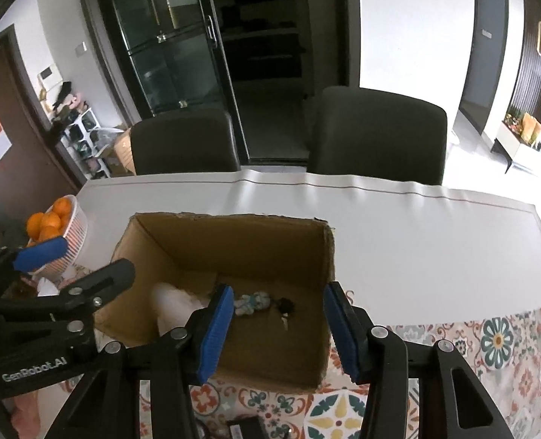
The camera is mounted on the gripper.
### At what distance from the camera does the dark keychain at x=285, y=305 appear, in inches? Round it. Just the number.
12

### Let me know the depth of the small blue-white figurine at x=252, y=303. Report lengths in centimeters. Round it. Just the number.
30

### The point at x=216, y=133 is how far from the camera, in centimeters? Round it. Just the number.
51

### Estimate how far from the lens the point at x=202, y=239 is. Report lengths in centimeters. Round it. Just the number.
26

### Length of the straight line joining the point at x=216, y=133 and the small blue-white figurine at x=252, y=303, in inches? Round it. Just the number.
15

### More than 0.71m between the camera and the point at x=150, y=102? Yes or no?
yes

